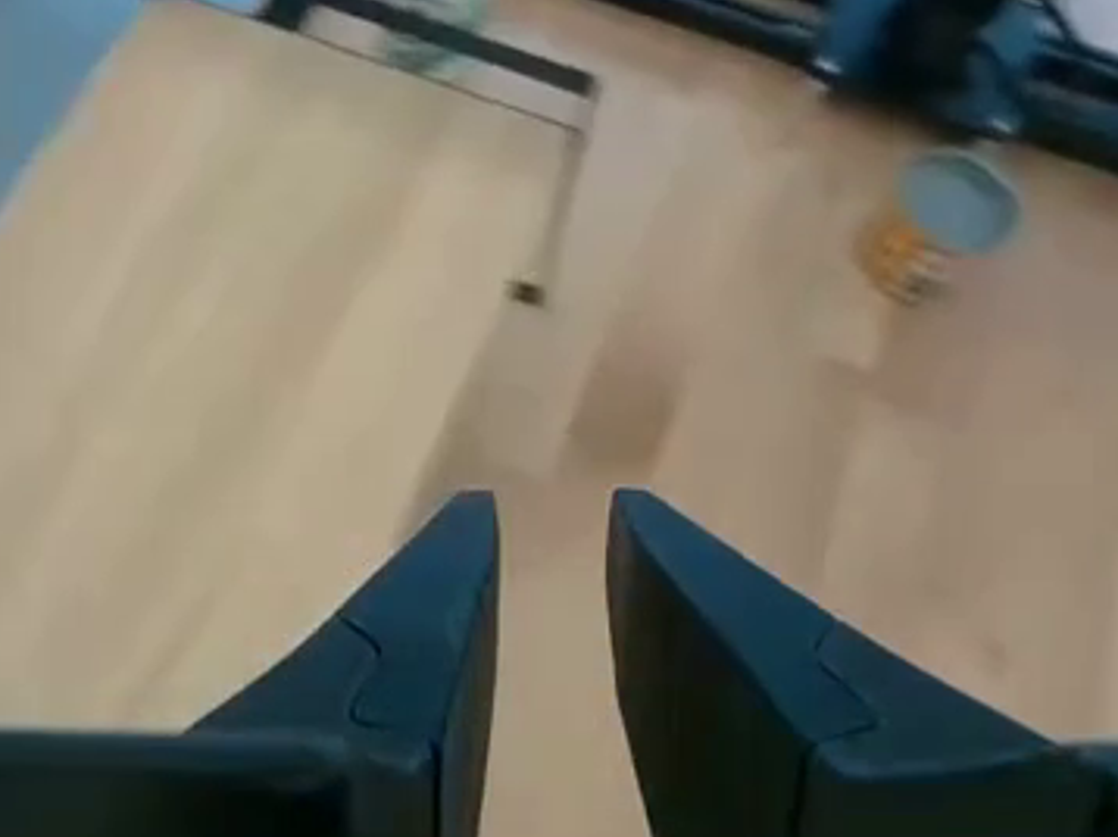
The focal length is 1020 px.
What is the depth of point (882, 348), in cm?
55.0
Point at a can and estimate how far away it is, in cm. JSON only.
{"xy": [947, 220], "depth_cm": 52.1}
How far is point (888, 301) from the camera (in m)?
0.56
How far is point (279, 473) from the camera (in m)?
0.35
